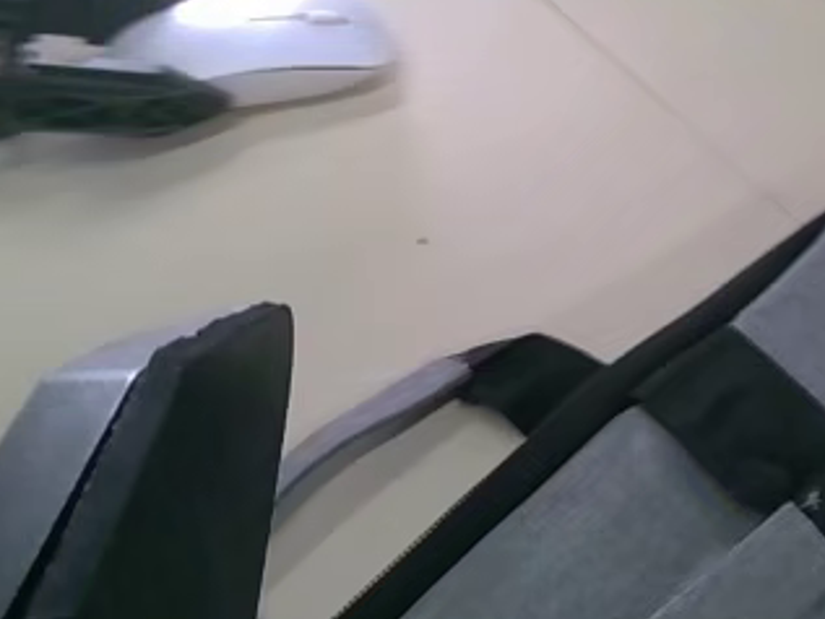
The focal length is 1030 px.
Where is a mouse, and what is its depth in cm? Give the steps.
Location: (274, 45)
Endpoints: (110, 46), (391, 46)
Span in the image = 391 − 110 = 281 px
Physical span ≈ 11.0 cm
Depth = focal length × physical span / span in the image = 1030 × 11.0 / 281 = 40.3 cm
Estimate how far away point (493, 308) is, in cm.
34.2
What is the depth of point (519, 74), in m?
0.427
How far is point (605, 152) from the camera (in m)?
0.396
